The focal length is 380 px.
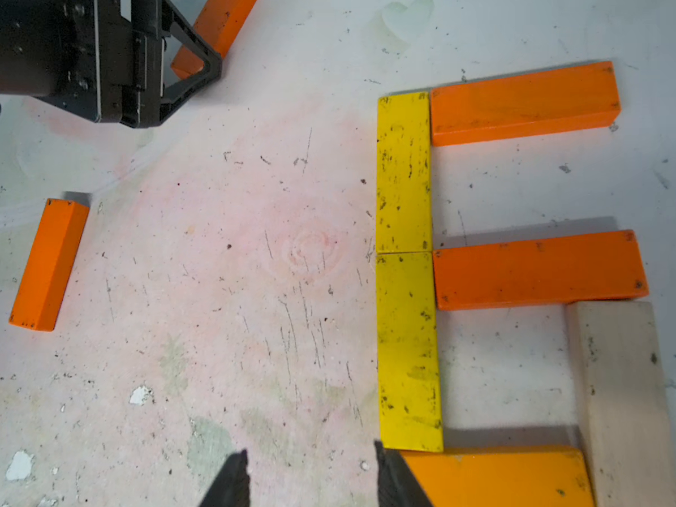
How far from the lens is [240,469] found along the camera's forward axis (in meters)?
0.086

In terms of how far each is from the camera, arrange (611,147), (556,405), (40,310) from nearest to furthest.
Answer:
(556,405) < (611,147) < (40,310)

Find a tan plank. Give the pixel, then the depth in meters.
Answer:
(624, 422), 0.175 meters

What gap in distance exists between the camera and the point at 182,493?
0.215 m

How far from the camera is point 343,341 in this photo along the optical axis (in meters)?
0.218

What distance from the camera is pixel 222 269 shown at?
24.3 centimetres

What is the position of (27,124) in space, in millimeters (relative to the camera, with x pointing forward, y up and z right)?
(320, 110, -284)

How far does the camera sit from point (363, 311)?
0.723 feet

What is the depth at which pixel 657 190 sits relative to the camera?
0.207 m

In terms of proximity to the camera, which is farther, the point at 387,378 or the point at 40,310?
the point at 40,310

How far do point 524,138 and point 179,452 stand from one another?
0.263 meters

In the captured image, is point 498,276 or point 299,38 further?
point 299,38

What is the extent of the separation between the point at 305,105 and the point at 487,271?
15.4cm

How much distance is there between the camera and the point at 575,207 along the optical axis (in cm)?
21.2

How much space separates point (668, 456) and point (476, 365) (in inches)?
2.97

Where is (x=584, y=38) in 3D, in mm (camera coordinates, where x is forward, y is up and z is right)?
(233, 115, 139)

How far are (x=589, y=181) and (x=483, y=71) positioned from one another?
85mm

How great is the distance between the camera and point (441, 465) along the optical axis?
0.600ft
